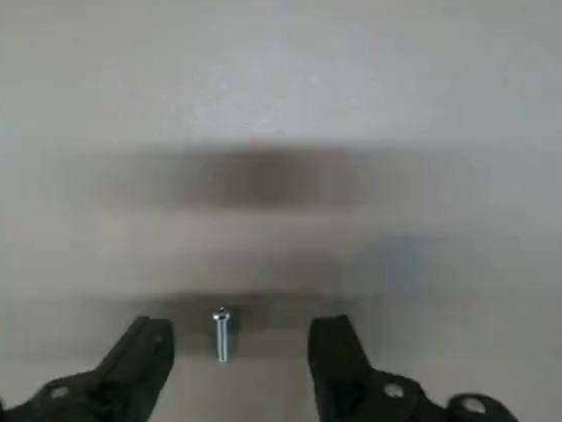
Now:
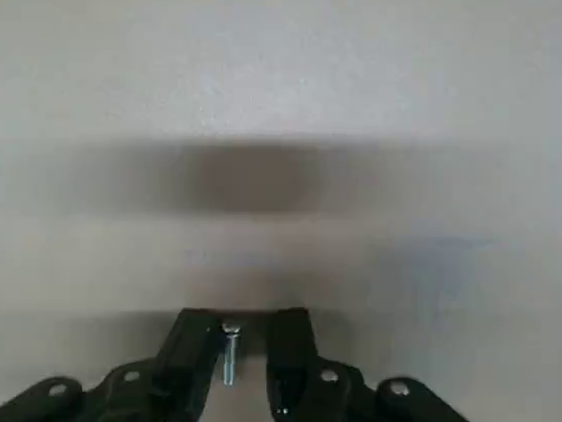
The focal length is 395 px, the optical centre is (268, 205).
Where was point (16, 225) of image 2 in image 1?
[45, 229]
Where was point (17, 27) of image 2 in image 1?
[46, 69]
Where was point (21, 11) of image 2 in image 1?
[49, 56]
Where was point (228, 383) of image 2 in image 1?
[222, 361]
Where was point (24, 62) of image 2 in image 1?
[52, 96]
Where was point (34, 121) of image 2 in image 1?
[59, 144]
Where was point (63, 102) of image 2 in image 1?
[83, 128]
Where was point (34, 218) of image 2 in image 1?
[59, 223]
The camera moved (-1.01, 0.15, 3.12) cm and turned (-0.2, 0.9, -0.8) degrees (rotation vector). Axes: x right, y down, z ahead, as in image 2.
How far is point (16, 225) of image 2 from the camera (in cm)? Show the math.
In image 1: (45, 229)
Lens distortion: small
Corrected for the turn = (45, 229) rotated by (0.2, -0.9, 0.8) degrees = (36, 225)
Parallax in x = 36 - 16 = 20 px
Pixels from centre = 36 - 268 = -232 px
Depth = (focal length × move right - pixels from centre × move ahead) / parallax = (395 × (-1.01) - (-232) × 3.12) / 20 = (-398.95 - (-723.84)) / 20 = 324.89 / 20 = 16.2 cm
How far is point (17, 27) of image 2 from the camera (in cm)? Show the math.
In image 1: (46, 69)
Lens distortion: small
Corrected for the turn = (46, 69) rotated by (0.2, -0.9, 0.8) degrees = (39, 63)
Parallax in y = 63 - 27 = 36 px
Pixels from centre = 63 - 205 = -142 px
Depth = (focal length × move down - pixels from centre × move ahead) / parallax = (395 × 0.15 - (-142) × 3.12) / 36 = (59.25 - (-443.04)) / 36 = 502.29 / 36 = 14.0 cm
